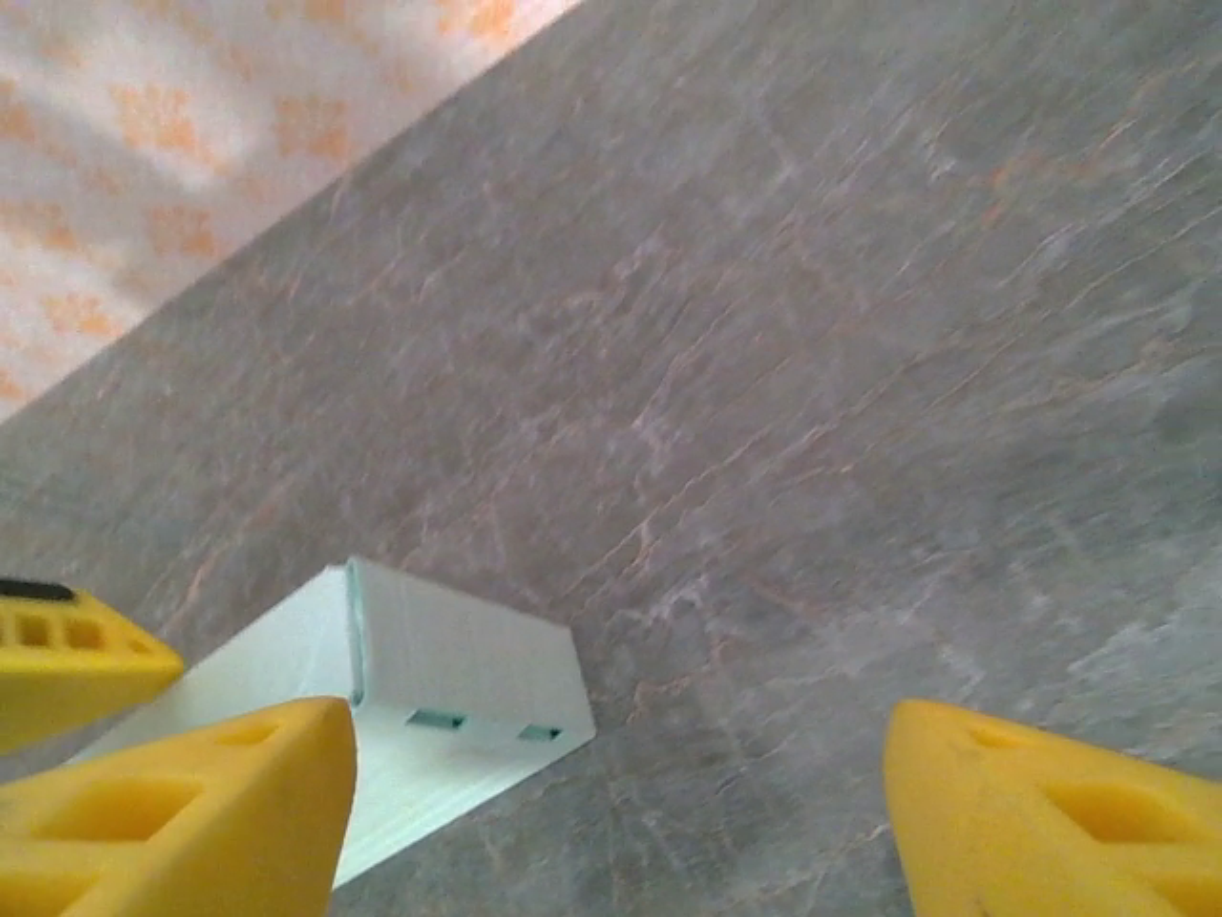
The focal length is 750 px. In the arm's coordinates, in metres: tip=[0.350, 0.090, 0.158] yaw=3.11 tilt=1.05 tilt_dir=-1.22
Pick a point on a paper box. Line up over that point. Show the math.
Paper box: pixel (461, 698)
Spot straight below the gripper: (909, 787)
Gap right in the picture ≈ -0.100 m
Gap up in the picture ≈ 0.023 m
Picture right, in the arm's axes = (cos(yaw), sin(yaw)) = (cos(3.11), sin(3.11)) = (-1.000, 0.032)
Picture up, in the arm's axes = (-sin(yaw), cos(yaw)) = (-0.032, -1.000)
Move = gap right × picture right + gap up × picture up = -0.100 × (-1.000, 0.032) + 0.023 × (-0.032, -1.000) = (0.099, -0.026) m
New position = tip + move = (0.350, 0.090) + (0.099, -0.026) = (0.449, 0.064) m
Distance to move = √(0.099² + (-0.026)²) = 0.102 m
Lined up to begin with (within 0.02 m)? 0.102 ≥ 0.02, so no
